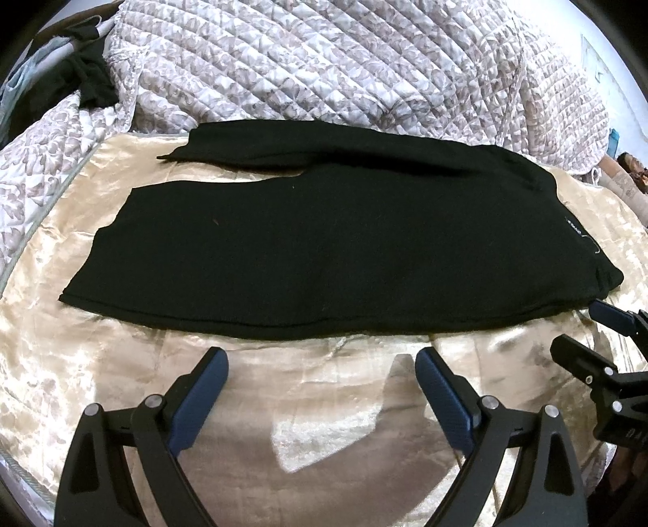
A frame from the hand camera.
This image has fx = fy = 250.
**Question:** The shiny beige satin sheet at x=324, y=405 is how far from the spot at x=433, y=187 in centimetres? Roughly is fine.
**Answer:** approximately 22 centimetres

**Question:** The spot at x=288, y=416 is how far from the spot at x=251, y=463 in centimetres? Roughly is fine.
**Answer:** approximately 3 centimetres

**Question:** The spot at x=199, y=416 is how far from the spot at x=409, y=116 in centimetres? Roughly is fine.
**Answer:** approximately 48 centimetres

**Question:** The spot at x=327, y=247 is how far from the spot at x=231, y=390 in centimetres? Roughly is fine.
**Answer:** approximately 10 centimetres

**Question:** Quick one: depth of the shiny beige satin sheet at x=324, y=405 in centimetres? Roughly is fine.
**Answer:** approximately 10 centimetres

